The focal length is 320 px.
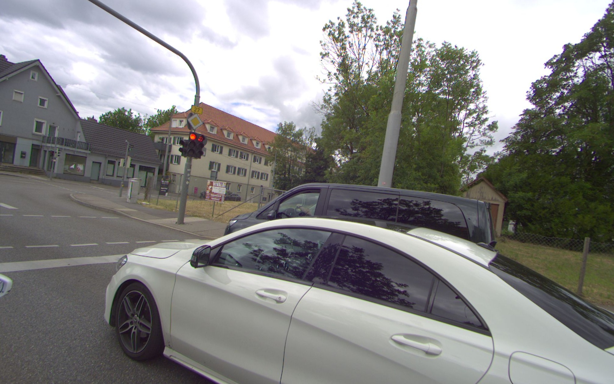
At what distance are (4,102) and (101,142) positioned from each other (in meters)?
9.04

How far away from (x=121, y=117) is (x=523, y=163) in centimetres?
5246

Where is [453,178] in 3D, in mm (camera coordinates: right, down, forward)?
(6002, -895, 13000)

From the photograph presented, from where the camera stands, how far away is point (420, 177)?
1154 cm

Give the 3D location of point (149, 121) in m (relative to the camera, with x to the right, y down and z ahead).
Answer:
(-29.46, -14.12, 58.62)

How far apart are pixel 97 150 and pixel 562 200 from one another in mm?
46002

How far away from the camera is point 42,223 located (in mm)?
8327

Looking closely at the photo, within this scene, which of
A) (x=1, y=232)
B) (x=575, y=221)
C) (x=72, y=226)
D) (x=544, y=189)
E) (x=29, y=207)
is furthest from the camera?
(x=544, y=189)

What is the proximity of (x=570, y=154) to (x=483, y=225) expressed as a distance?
21852mm

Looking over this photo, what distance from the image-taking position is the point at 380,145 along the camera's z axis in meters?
12.0

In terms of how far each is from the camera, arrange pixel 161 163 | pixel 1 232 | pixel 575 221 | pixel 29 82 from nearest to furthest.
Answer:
pixel 1 232, pixel 575 221, pixel 29 82, pixel 161 163

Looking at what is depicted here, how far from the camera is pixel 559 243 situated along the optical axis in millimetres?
19493

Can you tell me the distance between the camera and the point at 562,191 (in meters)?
19.4

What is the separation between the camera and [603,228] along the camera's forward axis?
1870 cm

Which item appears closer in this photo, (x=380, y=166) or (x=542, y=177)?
(x=380, y=166)

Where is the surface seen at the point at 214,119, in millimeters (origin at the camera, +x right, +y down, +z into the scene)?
(-16374, -13610, 54943)

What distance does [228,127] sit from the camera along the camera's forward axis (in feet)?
181

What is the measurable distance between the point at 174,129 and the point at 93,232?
46443mm

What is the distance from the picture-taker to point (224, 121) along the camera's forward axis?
57368 millimetres

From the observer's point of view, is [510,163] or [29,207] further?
[510,163]

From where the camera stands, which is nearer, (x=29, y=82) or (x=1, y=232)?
(x=1, y=232)

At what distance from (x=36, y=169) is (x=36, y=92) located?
8.17m

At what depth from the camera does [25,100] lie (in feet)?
112
